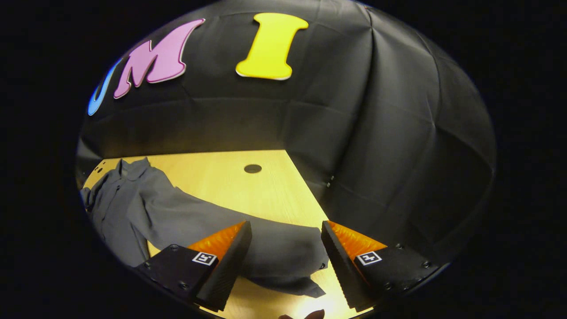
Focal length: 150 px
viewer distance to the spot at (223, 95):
34.2 cm
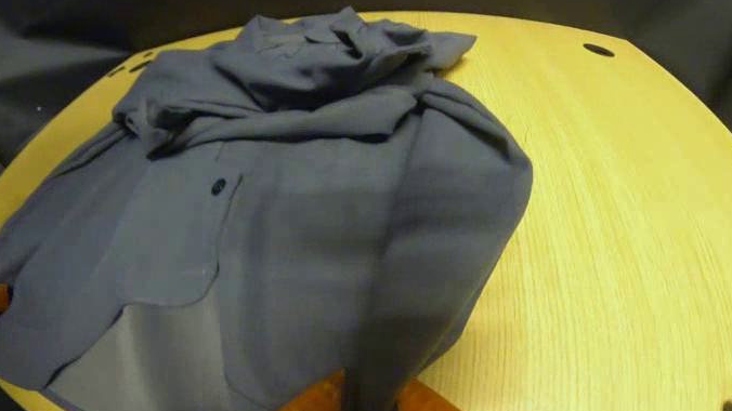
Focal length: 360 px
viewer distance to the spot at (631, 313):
14.7 cm
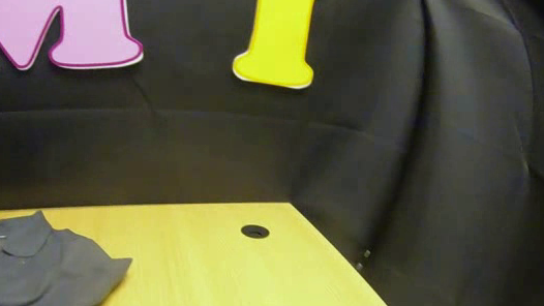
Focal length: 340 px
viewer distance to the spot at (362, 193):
77.4 cm
